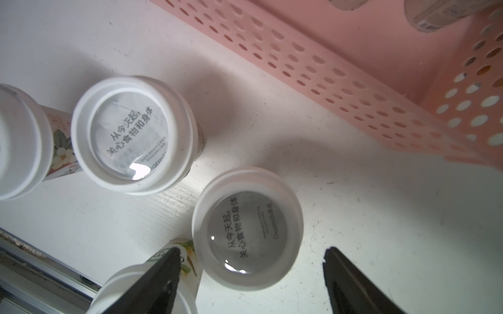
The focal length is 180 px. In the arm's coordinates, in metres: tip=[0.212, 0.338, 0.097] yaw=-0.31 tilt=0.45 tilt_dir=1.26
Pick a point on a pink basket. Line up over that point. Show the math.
Pink basket: at (313, 67)
Going straight down, the gripper lands at: (252, 206)
Error right in the picture ~ 0.041 m
Error up in the picture ~ 0.105 m
Picture right, in the arm's axes = (cos(yaw), sin(yaw)) = (cos(-0.31), sin(-0.31)) = (0.952, -0.305)
Picture up, in the arm's axes = (-sin(yaw), cos(yaw)) = (0.305, 0.952)
Move = error right * picture right + error up * picture up = 0.041 * (0.952, -0.305) + 0.105 * (0.305, 0.952) = (0.071, 0.087) m
Goal = tip + move = (0.212, 0.338) + (0.071, 0.087) = (0.283, 0.425) m
Length of the move = sqrt(0.071**2 + 0.087**2) = 0.112 m
Already lined up (within 0.02 m)? 0.112 >= 0.02, so no
